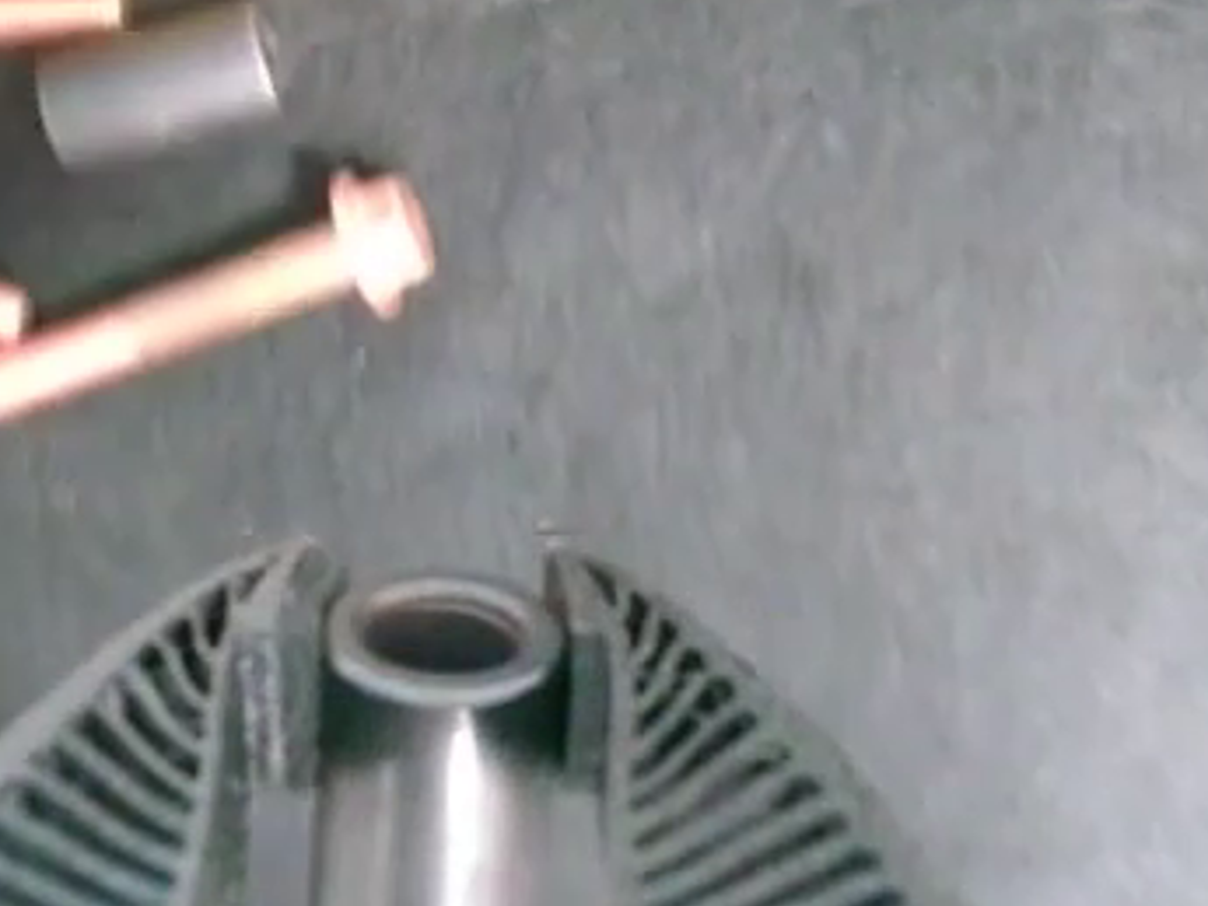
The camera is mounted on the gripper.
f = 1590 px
### What is the real-world size of the loose dark sleeve at (155, 85) at its longest? Answer in a sentence.
In the real world, the longest dimension of the loose dark sleeve at (155, 85) is about 3.6 cm.

### Quick check: width of the loose dark sleeve at (155, 85)? Answer in a sentence.
The loose dark sleeve at (155, 85) is approximately 1.8 cm in width.

### Of the metal sleeve at (414, 841) and the loose dark sleeve at (155, 85), which one is farther from the camera? Answer in a sentence.
Comparing the loose dark sleeve at (155, 85) with the metal sleeve at (414, 841), the object at greater depth is the loose dark sleeve.

